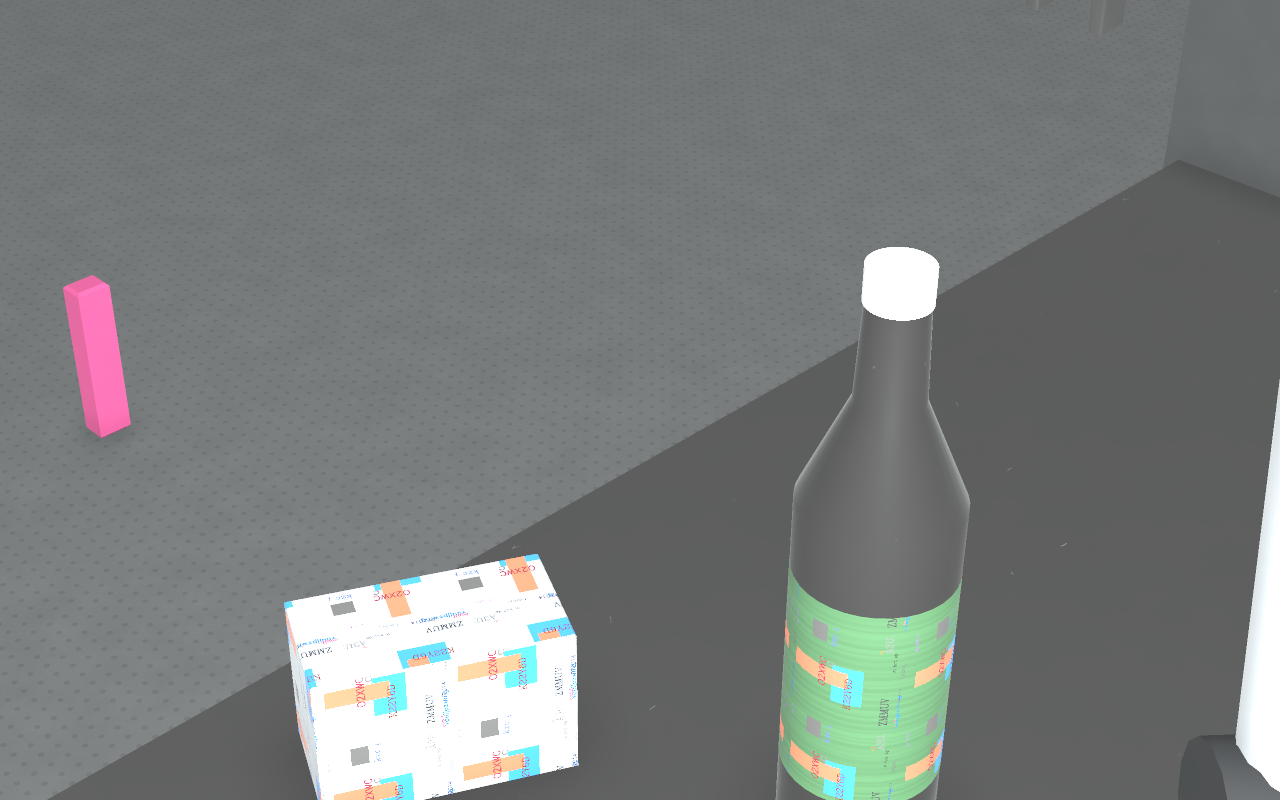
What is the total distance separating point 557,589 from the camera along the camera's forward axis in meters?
1.132

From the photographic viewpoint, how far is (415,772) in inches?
38.70

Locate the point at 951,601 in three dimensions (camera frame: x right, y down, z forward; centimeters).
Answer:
(13.5, 8.7, 89.1)

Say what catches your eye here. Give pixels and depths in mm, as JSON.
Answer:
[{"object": "box", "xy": [435, 682], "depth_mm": 957}]

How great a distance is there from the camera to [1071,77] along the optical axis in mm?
3533

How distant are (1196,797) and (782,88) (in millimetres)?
2741

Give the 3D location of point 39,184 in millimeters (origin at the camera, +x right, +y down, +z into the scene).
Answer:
(-926, -332, 3176)

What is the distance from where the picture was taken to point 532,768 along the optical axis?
1.006 m

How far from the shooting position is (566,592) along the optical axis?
3.707 ft

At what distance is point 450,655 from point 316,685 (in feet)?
0.207

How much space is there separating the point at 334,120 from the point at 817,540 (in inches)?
103.10

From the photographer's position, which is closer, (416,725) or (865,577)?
(865,577)

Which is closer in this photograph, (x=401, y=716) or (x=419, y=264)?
(x=401, y=716)

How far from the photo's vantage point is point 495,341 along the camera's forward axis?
110.11 inches

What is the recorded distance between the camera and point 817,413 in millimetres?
1280

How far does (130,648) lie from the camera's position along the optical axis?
2254 mm

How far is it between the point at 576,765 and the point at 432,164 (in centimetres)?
231.3

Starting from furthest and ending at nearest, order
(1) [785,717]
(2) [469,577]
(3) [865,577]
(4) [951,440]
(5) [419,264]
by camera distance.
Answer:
(5) [419,264] → (4) [951,440] → (2) [469,577] → (1) [785,717] → (3) [865,577]
